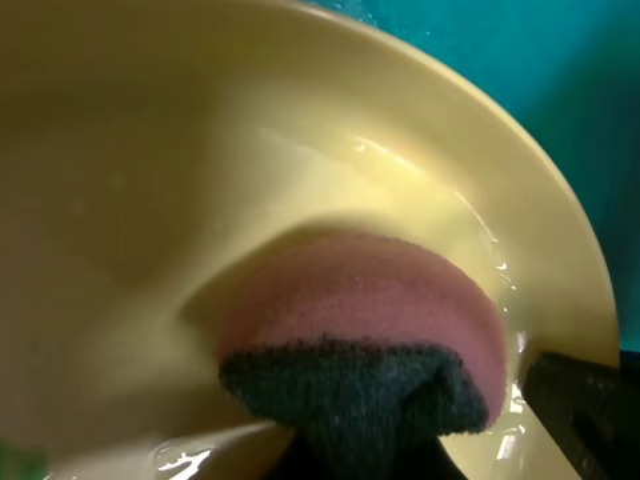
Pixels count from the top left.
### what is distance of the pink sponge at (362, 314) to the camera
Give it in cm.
About 7.5 cm

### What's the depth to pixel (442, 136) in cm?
About 7.8 cm

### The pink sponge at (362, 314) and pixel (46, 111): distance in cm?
About 5.8 cm

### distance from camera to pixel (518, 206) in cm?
About 8.5 cm

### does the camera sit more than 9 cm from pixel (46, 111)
No

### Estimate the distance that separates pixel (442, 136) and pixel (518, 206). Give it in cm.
About 2.3 cm

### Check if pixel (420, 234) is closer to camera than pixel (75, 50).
No

